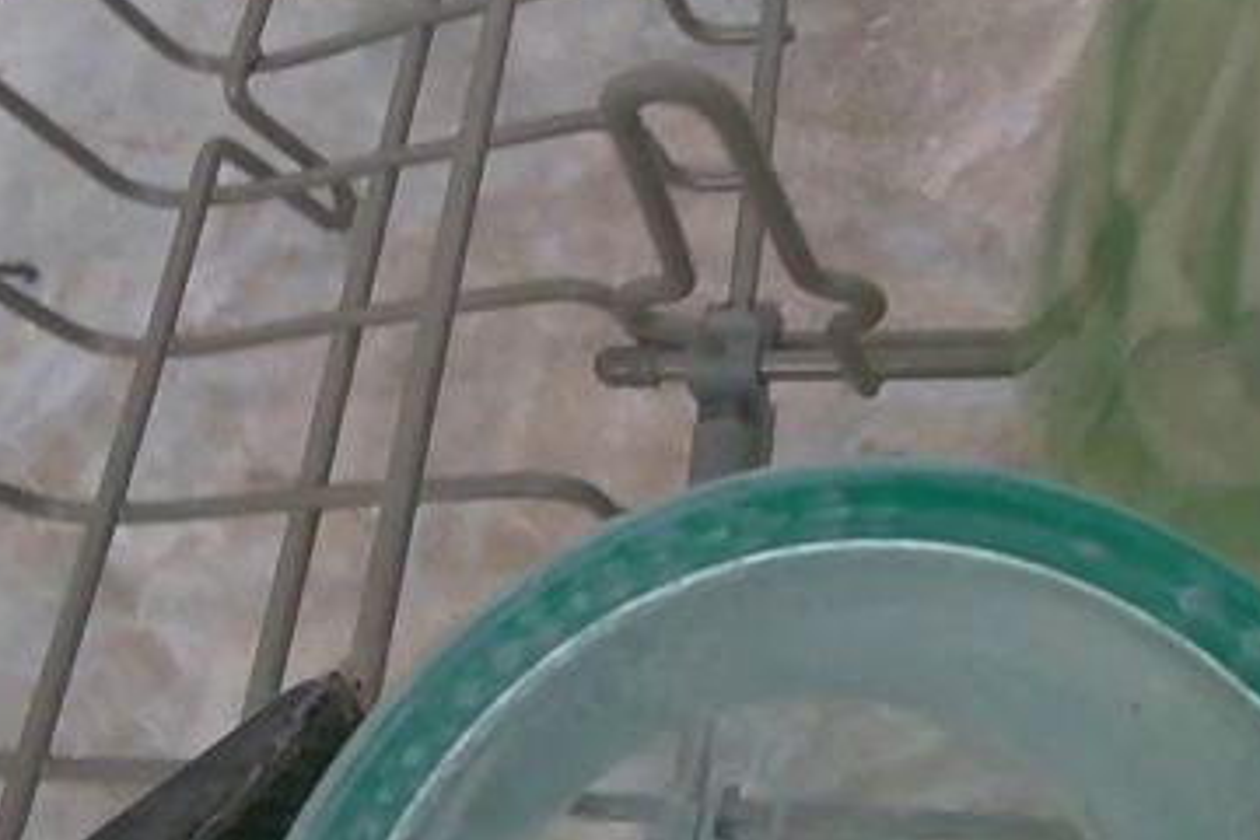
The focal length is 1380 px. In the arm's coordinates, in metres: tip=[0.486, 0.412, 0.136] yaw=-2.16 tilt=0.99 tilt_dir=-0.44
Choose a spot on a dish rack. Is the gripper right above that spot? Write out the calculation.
Dish rack: pixel (740, 239)
Going straight down, the gripper lands at: (847, 757)
Error right in the picture ≈ -0.036 m
Error up in the picture ≈ 0.093 m
Picture right, in the arm's axes = (cos(yaw), sin(yaw)) = (cos(-2.16), sin(-2.16)) = (-0.556, -0.831)
Picture up, in the arm's axes = (-sin(yaw), cos(yaw)) = (0.831, -0.556)
Move = error right × picture right + error up × picture up = -0.036 × (-0.556, -0.831) + 0.093 × (0.831, -0.556) = (0.097, -0.022) m
Goal = tip + move = (0.486, 0.412) + (0.097, -0.022) = (0.583, 0.390) m
Length of the move = √(0.097² + (-0.022)²) = 0.099 m
Lined up (within 0.02 m)? 0.099 ≥ 0.02, so no
